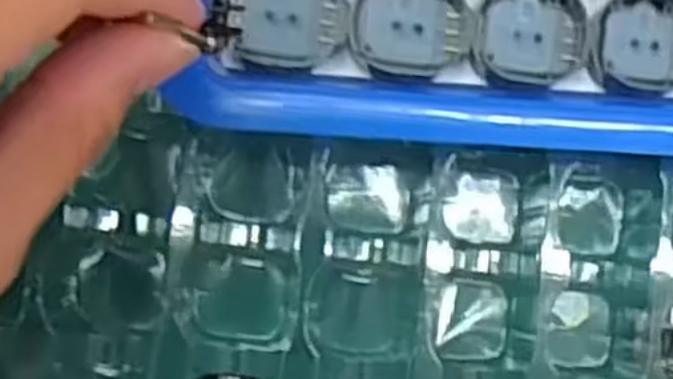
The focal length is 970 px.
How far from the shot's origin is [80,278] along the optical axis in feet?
0.87

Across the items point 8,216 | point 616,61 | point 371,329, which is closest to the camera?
point 8,216

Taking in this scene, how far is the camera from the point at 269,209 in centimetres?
27.4

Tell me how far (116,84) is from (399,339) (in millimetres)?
124

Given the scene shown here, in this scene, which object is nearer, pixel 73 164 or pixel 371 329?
pixel 73 164

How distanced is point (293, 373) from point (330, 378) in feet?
0.03

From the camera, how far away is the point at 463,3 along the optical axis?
0.787 ft

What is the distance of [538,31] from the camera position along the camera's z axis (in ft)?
0.79

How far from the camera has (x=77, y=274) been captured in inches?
10.42

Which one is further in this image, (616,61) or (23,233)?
(616,61)

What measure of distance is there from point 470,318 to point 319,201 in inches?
2.10

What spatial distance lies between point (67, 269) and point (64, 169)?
0.335 ft

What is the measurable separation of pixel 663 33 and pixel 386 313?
0.10 metres

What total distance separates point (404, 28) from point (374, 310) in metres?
0.08

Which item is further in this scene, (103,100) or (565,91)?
(565,91)

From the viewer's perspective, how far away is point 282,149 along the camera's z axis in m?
0.27

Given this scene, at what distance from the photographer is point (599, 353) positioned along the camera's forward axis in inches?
10.64

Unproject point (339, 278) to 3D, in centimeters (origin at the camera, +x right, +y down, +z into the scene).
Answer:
(0.1, 2.5, 26.7)

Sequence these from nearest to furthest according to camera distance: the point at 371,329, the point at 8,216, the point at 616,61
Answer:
the point at 8,216, the point at 616,61, the point at 371,329

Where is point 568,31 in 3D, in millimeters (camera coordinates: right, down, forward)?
(59, -40, 242)

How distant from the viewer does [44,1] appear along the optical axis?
14.4 centimetres

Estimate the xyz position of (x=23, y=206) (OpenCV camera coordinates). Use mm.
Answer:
(-50, 3, 163)

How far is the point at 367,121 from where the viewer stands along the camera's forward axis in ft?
0.82
